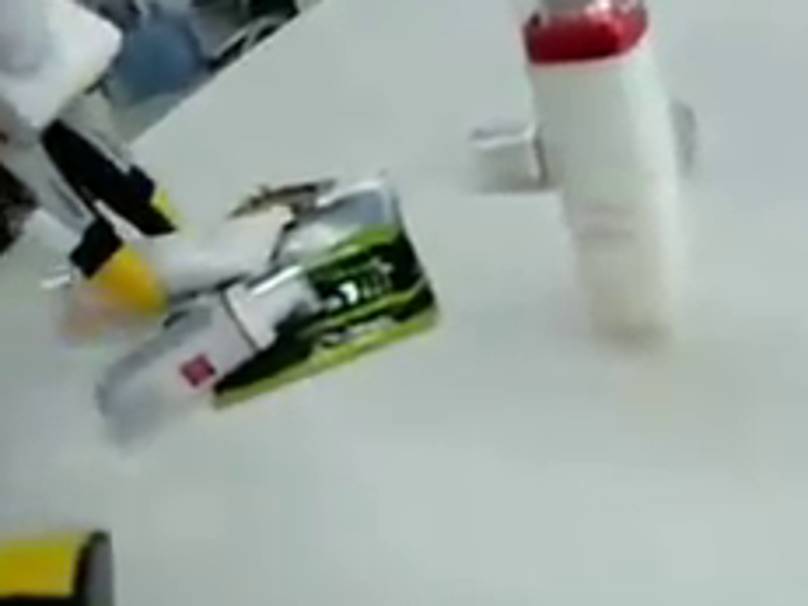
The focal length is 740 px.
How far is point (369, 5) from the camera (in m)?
0.842
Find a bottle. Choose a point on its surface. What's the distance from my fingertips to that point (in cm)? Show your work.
Where the fingertips would meet: at (558, 505), depth ≈ 12.8 cm
Bottle: at (592, 61), depth ≈ 22.3 cm
Ahead = object depth - fingertip depth = 22.3 - 12.8 = 9.5 cm
Right of the fingertips ≈ 1.8 cm
Down from the fingertips ≈ -10.0 cm
Straight-line distance = √(ahead² + right² + down²) = √(9.5² + 1.8² + (-10.0)²) = 13.9 cm
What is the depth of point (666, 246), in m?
0.262
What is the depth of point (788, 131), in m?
0.374
